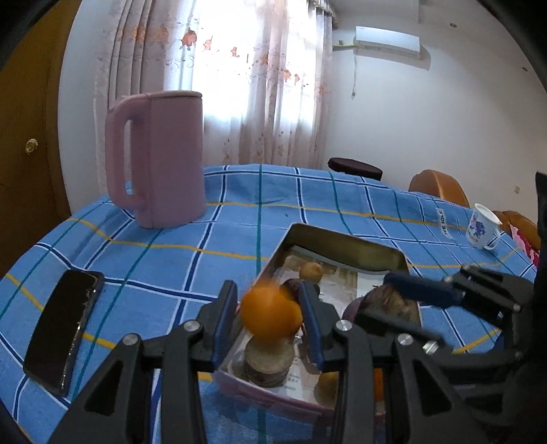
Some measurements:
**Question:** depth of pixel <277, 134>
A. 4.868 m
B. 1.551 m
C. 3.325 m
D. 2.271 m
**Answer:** B

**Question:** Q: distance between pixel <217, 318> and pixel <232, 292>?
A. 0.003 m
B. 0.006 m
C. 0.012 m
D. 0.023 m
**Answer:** D

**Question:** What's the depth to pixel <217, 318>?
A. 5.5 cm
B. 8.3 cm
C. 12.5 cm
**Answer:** B

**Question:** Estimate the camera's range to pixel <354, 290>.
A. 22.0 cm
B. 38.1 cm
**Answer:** A

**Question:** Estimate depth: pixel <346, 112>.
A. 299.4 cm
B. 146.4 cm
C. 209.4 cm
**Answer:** C

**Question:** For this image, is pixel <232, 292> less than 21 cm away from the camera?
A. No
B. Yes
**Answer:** B

